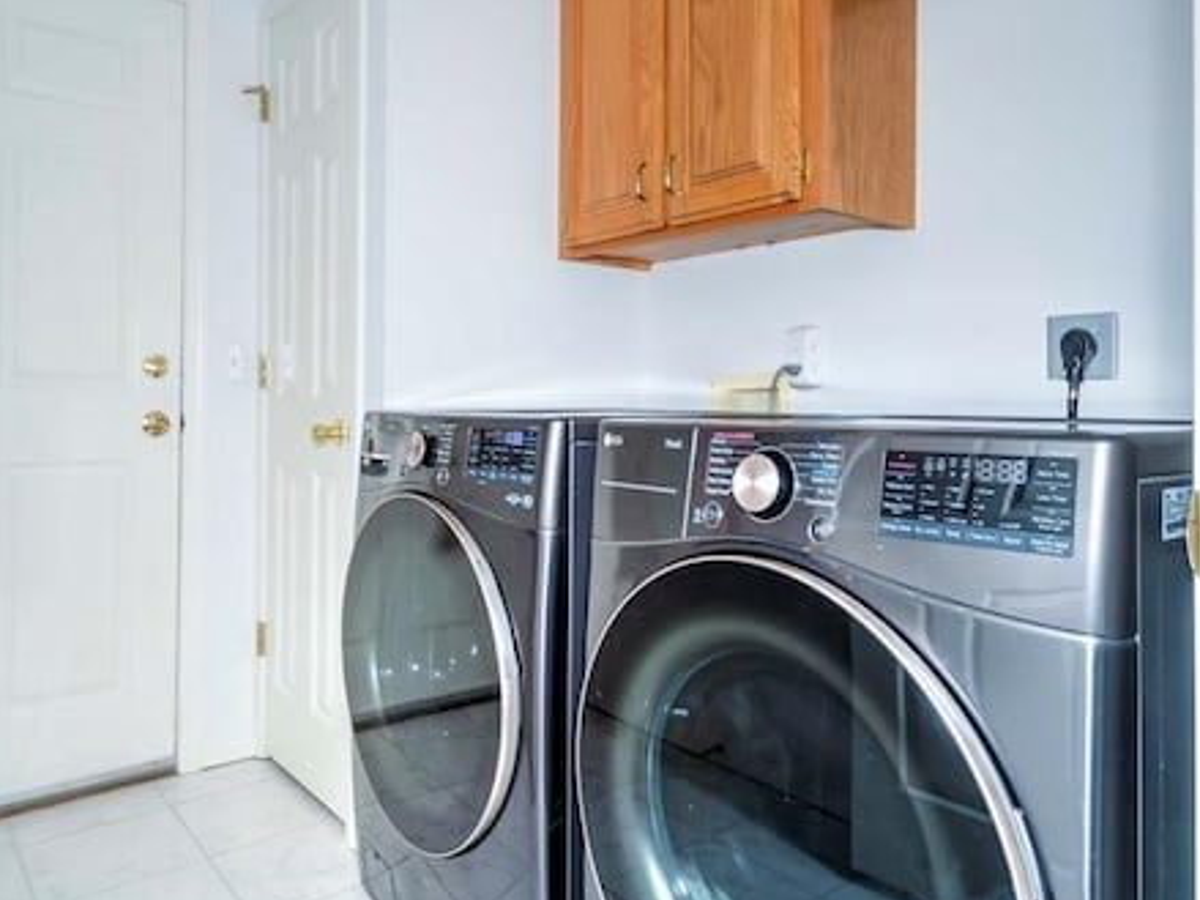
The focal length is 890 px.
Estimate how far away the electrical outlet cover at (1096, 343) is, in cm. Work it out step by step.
Opposite edges: (1045, 346), (1119, 346)
Real span ≈ 11.4 cm
Span in pixels = 1119 − 1045 = 74 px
Distance = focal length × real span / span in pixels = 890 × 11.4 / 74 = 137.1 cm
